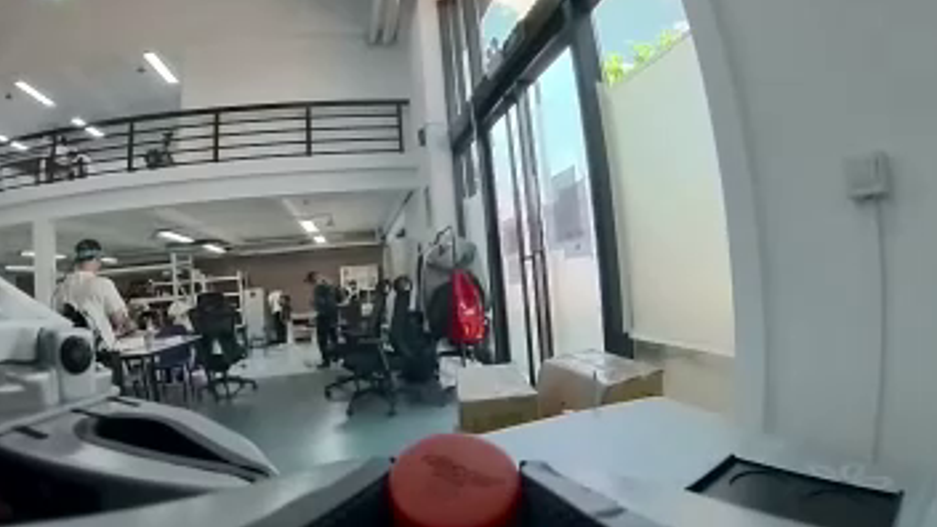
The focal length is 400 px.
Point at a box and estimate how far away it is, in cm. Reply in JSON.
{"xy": [496, 395], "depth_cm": 139.7}
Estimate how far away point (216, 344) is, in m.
3.990
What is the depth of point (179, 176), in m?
4.566
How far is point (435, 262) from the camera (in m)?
3.574
